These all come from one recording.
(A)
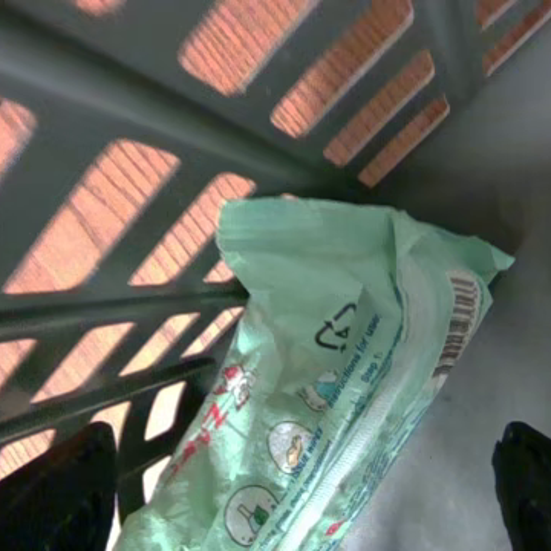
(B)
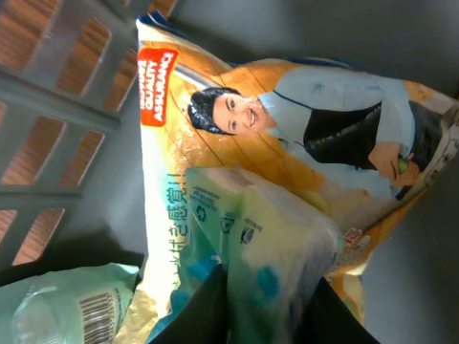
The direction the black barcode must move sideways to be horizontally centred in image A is left.
